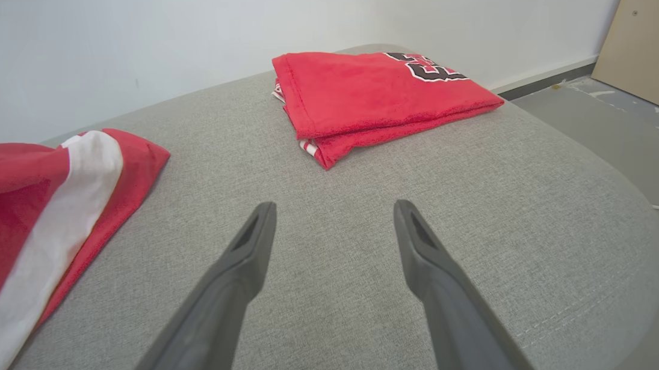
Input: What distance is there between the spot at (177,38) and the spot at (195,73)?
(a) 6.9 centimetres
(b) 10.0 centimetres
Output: a
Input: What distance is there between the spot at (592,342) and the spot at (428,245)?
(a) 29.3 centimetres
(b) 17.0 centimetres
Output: b
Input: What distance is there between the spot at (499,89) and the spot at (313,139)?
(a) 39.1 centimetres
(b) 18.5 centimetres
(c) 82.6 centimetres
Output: c
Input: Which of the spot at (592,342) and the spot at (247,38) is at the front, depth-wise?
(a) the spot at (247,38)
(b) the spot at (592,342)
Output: b
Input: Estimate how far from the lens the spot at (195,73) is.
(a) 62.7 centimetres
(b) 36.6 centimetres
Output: a
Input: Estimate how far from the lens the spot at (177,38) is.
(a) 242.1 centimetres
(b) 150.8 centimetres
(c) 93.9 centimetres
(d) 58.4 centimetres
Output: d
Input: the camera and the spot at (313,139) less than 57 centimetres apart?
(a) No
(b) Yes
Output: b
